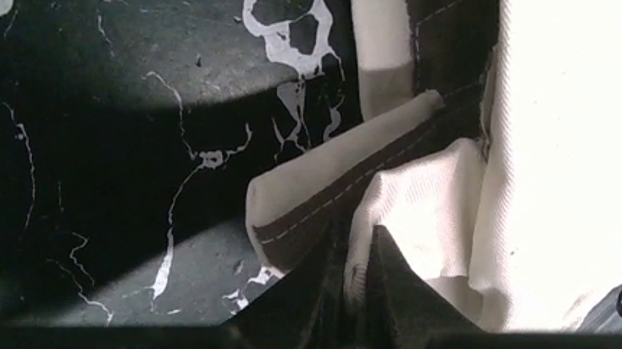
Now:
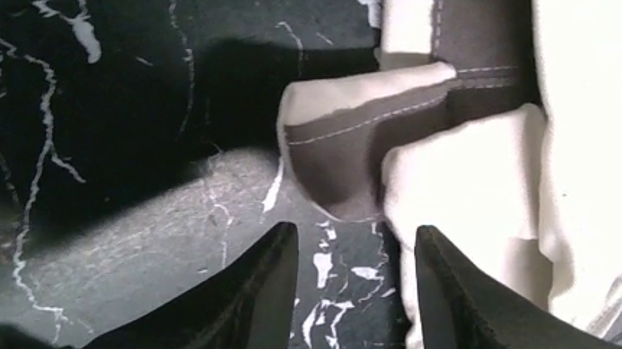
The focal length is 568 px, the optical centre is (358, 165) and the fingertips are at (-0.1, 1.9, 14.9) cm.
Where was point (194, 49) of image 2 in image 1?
[27, 123]
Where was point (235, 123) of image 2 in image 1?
[101, 203]
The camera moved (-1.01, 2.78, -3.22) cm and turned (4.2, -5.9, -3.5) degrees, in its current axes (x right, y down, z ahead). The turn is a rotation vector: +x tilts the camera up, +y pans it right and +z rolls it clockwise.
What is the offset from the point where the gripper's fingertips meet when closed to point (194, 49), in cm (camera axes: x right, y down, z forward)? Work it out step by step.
Match in image 1: (27, 123)
Lens distortion: small
Corrected for the turn = (27, 123) rotated by (-4.2, 5.9, 3.5) degrees = (104, 149)
Shift in y = 149 - 49 = 100 px
Pixels from centre = 149 - 165 = -16 px
Depth = (focal length * move down - pixels from centre * move ahead) / shift = (568 * 2.78 - (-16) * (-3.22)) / 100 = (1579.04 - 51.52) / 100 = 1527.52 / 100 = 15.3 cm
Right of the camera = (x - centre x) * depth / focal length = (194 - 358) * 15.3 / 568 = -4.4 cm
Down from the camera = (y - centre y) * depth / focal length = (49 - 165) * 15.3 / 568 = -3.1 cm
From the fingertips = (right, down, depth) - fingertips = (-4.4, -3.1, 15.3) - (-0.1, 1.9, 14.9) = (-4.3, -5.0, 0.4) cm
Would the fingertips close on that exact spot? no
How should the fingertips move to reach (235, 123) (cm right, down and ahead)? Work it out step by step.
Match in image 1: (101, 203)
Lens distortion: small
Corrected for the turn = (101, 203) rotated by (-4.2, 5.9, 3.5) degrees = (164, 229)
Shift in y = 229 - 123 = 106 px
Pixels from centre = 229 - 165 = 64 px
Depth = (focal length * move down - pixels from centre * move ahead) / shift = (568 * 2.78 - 64 * (-3.22)) / 106 = (1579.04 - (-206.08)) / 106 = 1785.12 / 106 = 16.8 cm
Right of the camera = (x - centre x) * depth / focal length = (235 - 358) * 16.8 / 568 = -3.6 cm
Down from the camera = (y - centre y) * depth / focal length = (123 - 165) * 16.8 / 568 = -1.2 cm
From the fingertips = (right, down, depth) - fingertips = (-3.6, -1.2, 16.8) - (-0.1, 1.9, 14.9) = (-3.5, -3.1, 1.9) cm
Would the fingertips close on that exact spot? no
